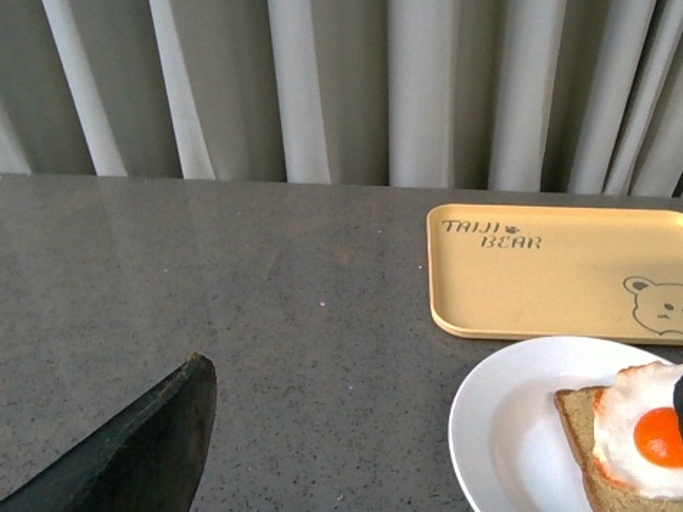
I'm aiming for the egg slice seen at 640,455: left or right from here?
Right, as far as I can tell.
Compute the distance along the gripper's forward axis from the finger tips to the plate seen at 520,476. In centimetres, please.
That'd be 16.9 cm.
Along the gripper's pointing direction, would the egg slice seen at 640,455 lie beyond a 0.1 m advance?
yes
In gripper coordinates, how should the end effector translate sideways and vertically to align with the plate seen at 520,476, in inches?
You'd move 3.0 in right and 9.3 in down.
